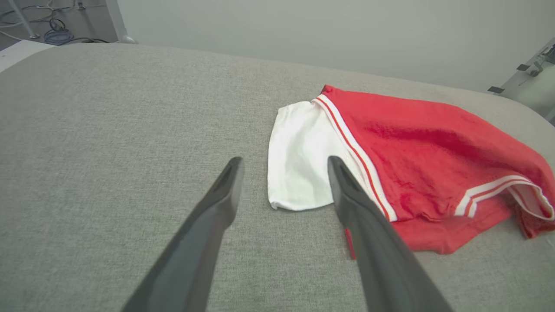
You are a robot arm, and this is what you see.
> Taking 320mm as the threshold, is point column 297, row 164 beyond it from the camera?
nope
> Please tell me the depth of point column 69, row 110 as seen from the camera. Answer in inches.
8.7in
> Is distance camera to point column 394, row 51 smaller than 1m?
yep
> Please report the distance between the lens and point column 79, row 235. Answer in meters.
0.150m
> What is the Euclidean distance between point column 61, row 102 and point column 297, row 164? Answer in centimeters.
27.2cm
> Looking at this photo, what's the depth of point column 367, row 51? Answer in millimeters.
579mm
